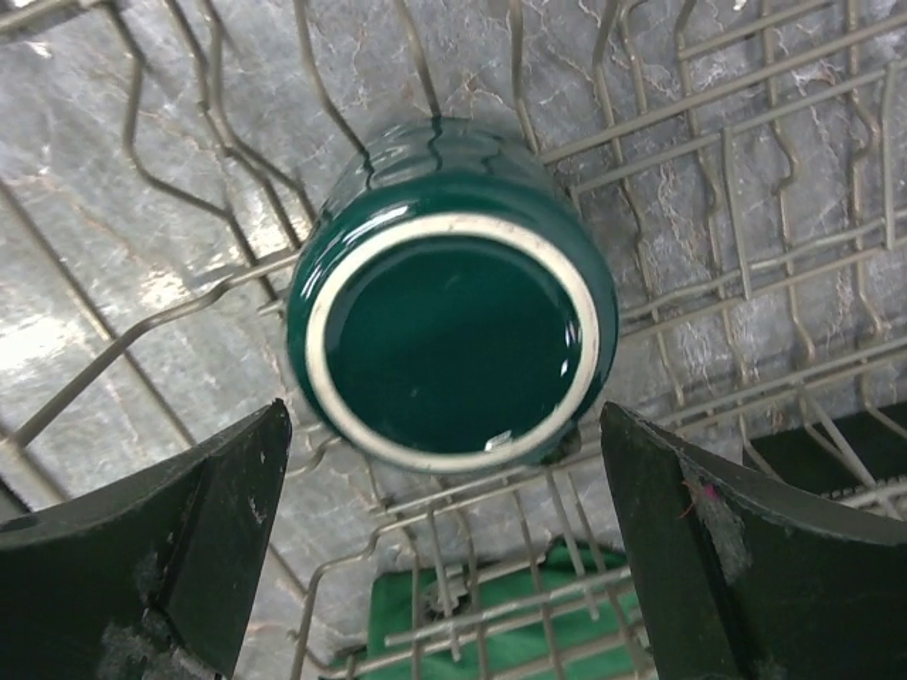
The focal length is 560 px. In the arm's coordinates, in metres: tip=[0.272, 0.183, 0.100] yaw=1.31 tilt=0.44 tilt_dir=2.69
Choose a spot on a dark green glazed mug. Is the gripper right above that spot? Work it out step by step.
Dark green glazed mug: pixel (454, 347)
Going straight down, the gripper lands at: (444, 418)
Offset right in the image ≈ 0.002 m
Offset up in the image ≈ 0.023 m
Image right, in the arm's axes = (cos(yaw), sin(yaw)) = (cos(1.31), sin(1.31)) = (0.258, 0.966)
Image up, in the arm's axes = (-sin(yaw), cos(yaw)) = (-0.966, 0.258)
Move = offset right × image right + offset up × image up = 0.002 × (0.258, 0.966) + 0.023 × (-0.966, 0.258) = (-0.022, 0.008) m
New position = tip + move = (0.272, 0.183) + (-0.022, 0.008) = (0.250, 0.191) m
Length of the move = √((-0.022)² + 0.008²) = 0.023 m
Lined up (within 0.02 m)? 0.023 ≥ 0.02, so no
